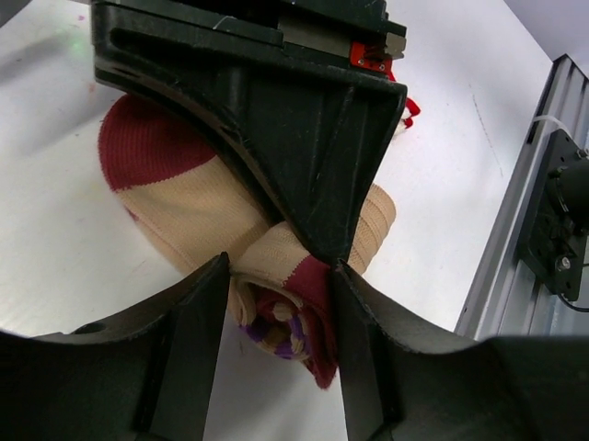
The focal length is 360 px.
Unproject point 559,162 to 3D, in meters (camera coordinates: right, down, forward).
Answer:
(0.269, -0.061, 0.360)

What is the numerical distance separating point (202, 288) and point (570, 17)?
2.005 feet

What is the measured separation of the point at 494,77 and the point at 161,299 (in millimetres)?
418

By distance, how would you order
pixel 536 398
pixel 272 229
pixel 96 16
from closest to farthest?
pixel 536 398 < pixel 96 16 < pixel 272 229

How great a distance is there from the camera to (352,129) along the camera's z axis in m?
0.138

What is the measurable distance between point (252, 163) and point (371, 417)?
8.4 centimetres

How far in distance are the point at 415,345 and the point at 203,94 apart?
8.4 centimetres

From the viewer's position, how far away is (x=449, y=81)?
13.13 inches

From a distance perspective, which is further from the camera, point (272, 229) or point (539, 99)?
point (539, 99)

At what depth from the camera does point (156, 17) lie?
0.088 meters

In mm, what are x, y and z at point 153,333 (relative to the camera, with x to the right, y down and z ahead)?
(-28, 22, 72)

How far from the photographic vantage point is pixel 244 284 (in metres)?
0.146

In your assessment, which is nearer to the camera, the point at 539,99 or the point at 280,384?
the point at 280,384

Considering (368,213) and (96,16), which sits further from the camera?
(368,213)

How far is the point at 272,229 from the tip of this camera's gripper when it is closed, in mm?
16

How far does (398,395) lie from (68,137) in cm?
17.2

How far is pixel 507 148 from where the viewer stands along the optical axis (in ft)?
1.136

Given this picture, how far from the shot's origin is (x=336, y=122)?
12.9 centimetres

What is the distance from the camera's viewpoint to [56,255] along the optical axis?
146 millimetres

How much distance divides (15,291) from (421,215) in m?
0.233

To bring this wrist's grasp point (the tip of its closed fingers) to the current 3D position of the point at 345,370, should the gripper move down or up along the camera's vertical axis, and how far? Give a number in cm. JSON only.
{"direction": "down", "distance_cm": 2.6}

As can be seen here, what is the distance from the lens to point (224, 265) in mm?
138

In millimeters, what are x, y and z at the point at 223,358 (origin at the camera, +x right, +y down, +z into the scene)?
(-32, 62, 164)

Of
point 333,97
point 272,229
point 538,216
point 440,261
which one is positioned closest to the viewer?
point 333,97

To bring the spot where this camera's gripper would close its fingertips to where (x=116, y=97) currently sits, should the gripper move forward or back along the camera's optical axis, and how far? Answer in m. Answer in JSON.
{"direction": "forward", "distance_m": 0.029}

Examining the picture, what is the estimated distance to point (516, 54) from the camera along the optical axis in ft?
1.402

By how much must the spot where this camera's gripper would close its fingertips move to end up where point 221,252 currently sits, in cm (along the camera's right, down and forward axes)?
(-2.7, -0.4, 1.5)
